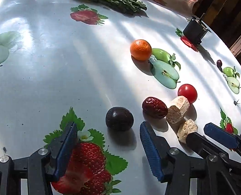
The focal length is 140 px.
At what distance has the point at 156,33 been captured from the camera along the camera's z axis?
0.281 m

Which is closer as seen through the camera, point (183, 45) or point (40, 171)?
point (40, 171)

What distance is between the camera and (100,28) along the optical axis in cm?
22.2

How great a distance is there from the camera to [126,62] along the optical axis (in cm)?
19.7

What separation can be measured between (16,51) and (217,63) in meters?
0.460

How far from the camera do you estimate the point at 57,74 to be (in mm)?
150

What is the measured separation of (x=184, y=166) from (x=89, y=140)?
3.60 inches

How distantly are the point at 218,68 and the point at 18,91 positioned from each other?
445mm

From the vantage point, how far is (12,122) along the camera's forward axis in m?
0.107

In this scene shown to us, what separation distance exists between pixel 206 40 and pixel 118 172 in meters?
0.486

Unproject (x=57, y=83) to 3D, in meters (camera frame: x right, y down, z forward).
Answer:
(-0.071, -0.015, 0.145)

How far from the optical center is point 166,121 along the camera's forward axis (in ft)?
0.560

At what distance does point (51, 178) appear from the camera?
63 millimetres

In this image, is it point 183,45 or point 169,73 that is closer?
point 169,73

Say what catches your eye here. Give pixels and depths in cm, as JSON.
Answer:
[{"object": "small red tomato", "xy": [188, 92], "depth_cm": 17.8}, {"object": "wrinkled dark red date", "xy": [154, 107], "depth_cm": 15.3}, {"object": "fruit-print glossy tablecloth", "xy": [46, 75], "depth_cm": 14.4}, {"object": "orange mandarin", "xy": [140, 49], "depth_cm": 19.0}, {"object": "round dark purple plum", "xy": [119, 118], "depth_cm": 12.9}]

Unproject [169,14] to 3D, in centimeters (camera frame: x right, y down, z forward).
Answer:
(17.2, -27.6, 39.2)

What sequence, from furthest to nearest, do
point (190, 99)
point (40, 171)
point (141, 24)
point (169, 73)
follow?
point (141, 24) → point (169, 73) → point (190, 99) → point (40, 171)

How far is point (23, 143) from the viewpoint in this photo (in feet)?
0.337
